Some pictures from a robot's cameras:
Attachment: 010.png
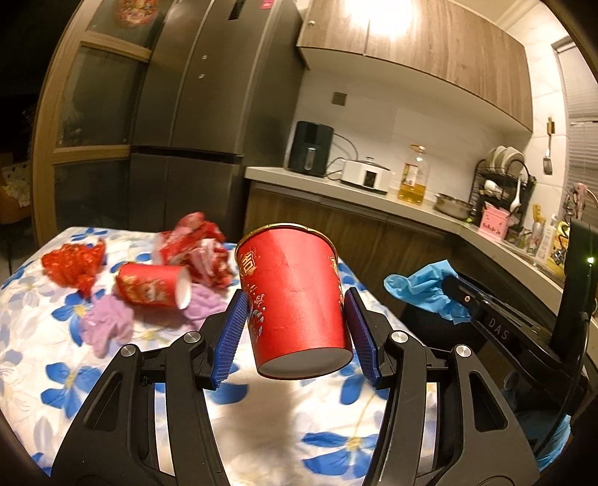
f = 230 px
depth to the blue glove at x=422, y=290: 18.3 cm
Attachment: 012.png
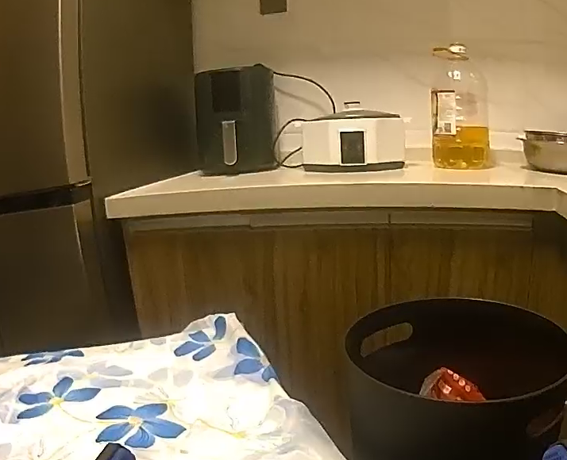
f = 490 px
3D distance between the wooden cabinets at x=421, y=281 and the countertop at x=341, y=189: 25.2 cm
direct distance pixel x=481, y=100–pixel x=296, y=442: 110.3 cm
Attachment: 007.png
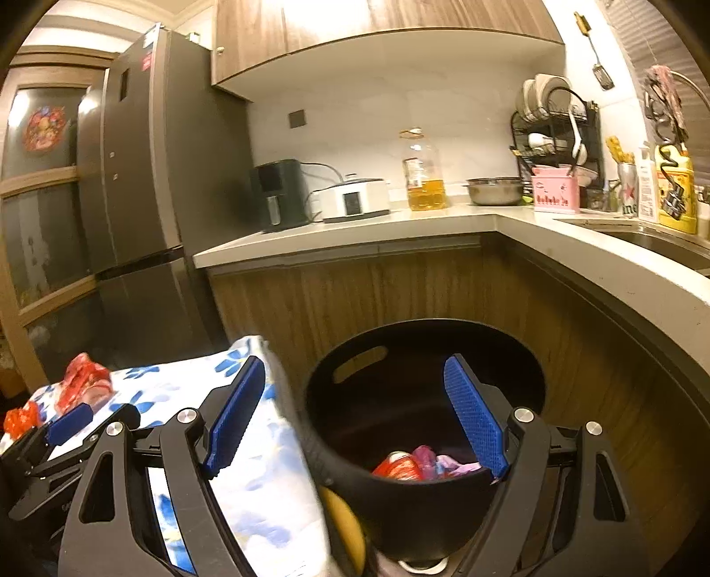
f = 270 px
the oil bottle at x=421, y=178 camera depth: 97.5 cm
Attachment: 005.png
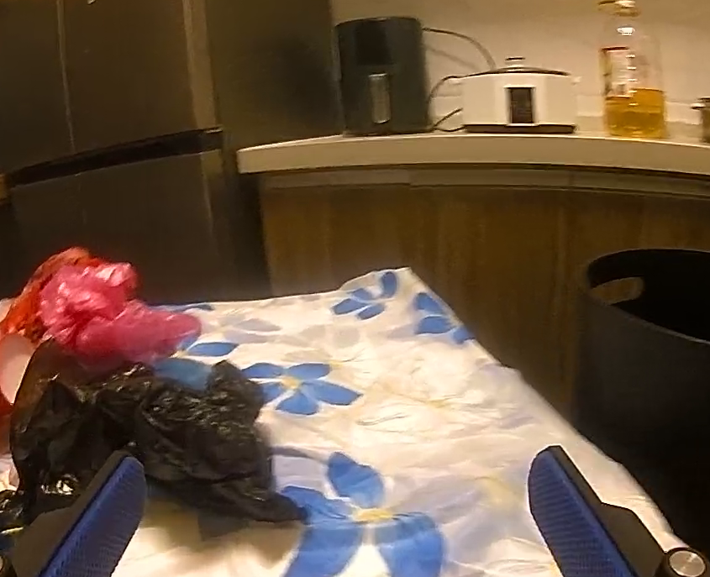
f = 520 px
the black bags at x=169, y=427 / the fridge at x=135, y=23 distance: 95.6 cm
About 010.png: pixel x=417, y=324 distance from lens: 36.3 cm
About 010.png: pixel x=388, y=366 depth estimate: 6.4 cm
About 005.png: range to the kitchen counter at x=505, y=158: 85.8 cm
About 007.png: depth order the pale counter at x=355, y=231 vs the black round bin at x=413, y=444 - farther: the pale counter
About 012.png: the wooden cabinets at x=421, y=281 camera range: 99.4 cm
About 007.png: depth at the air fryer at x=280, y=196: 107.1 cm
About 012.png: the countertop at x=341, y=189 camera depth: 98.5 cm
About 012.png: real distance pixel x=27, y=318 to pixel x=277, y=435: 93.9 cm
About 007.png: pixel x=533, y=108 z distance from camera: 72.5 cm
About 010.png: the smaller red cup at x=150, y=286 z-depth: 21.8 cm
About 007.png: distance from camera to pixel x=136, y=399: 33.1 cm
